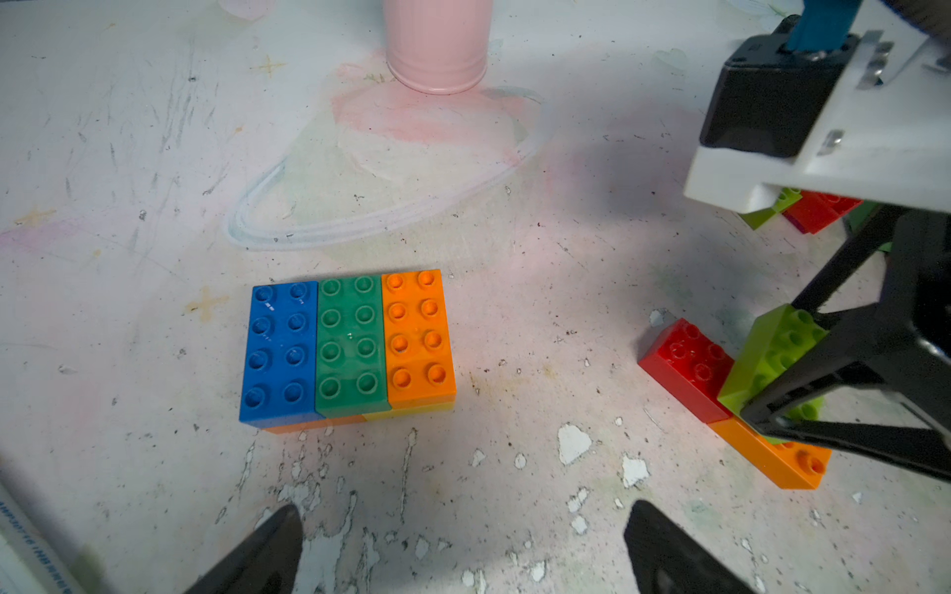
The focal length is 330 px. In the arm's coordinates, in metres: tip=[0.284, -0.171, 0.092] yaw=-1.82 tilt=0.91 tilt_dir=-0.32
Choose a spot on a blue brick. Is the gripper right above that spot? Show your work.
Blue brick: at (280, 349)
Spot straight below the gripper: (448, 497)
Gap right in the image ≈ -0.083 m
Gap up in the image ≈ 0.059 m
Image right, in the arm's axes = (cos(yaw), sin(yaw)) = (cos(-1.82), sin(-1.82)) = (-0.247, -0.969)
Image up, in the arm's axes = (-sin(yaw), cos(yaw)) = (0.969, -0.247)
Move = gap right * image right + gap up * image up = -0.083 * (-0.247, -0.969) + 0.059 * (0.969, -0.247) = (0.078, 0.066) m
New position = tip + move = (0.284, -0.171) + (0.078, 0.066) = (0.362, -0.105) m
Distance to move = sqrt(0.078^2 + 0.066^2) = 0.102 m
Lined up (within 0.02 m)? 0.102 >= 0.02, so no
